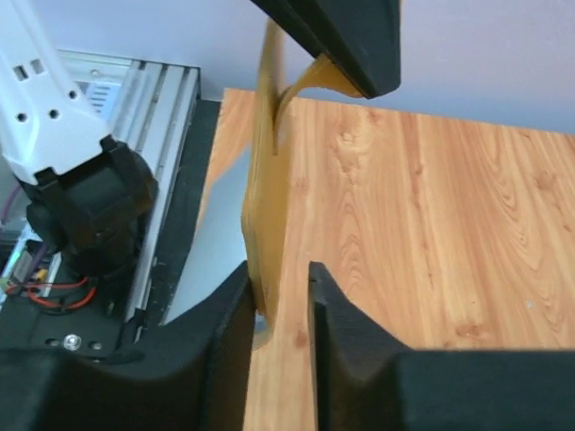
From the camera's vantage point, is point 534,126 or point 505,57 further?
point 534,126

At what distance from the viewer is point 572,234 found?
537 mm

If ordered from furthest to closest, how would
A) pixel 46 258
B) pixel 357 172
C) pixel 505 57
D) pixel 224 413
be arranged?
1. pixel 505 57
2. pixel 357 172
3. pixel 46 258
4. pixel 224 413

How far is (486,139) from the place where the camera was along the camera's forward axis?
2.040 feet

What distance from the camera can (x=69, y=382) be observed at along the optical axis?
0.133ft

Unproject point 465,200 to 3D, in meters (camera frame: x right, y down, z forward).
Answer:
(0.218, -0.018, 0.550)

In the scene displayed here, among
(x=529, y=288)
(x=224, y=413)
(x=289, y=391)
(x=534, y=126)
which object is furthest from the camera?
(x=534, y=126)

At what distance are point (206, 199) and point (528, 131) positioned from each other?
0.471 meters

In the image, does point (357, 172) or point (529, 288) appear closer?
point (529, 288)

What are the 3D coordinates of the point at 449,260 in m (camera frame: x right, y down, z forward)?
(0.178, 0.049, 0.495)

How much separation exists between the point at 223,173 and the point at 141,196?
0.180 meters

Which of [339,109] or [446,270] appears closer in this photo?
[446,270]

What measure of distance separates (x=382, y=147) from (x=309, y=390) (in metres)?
0.325

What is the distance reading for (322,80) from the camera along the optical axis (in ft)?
0.404

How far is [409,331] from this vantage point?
0.439m

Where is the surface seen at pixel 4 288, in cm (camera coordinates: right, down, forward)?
(-25.0, 6.5, 41.2)

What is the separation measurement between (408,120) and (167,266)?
37.9 centimetres

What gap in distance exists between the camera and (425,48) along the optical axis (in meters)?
0.592

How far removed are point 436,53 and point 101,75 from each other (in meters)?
0.440

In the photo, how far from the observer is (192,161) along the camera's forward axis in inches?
21.63

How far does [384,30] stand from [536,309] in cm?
44.8

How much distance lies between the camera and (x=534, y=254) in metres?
0.513

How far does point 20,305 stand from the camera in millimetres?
408
